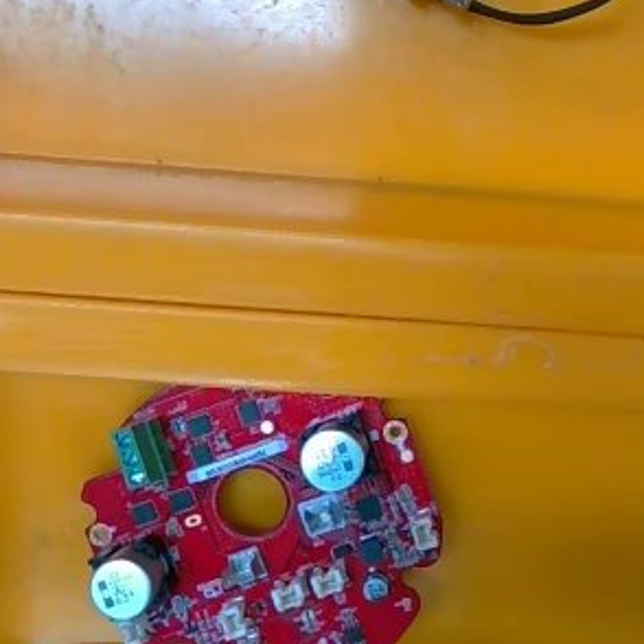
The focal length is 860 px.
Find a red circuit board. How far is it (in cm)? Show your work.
Pixel: (366, 542)
Edge pixels: (90, 541), (439, 541)
Apparent size = 439 - 90 = 349 px
True size ~ 9.5 cm
Depth = focal length * true size / apparent size = 860 * 9.5 / 349 = 23.4 cm
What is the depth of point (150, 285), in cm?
15.8
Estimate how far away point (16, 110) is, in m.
0.210
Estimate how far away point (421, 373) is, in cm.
16.2
